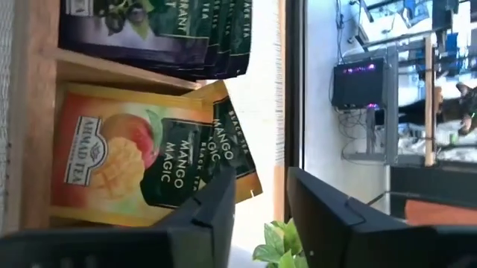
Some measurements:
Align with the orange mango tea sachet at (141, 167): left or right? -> left
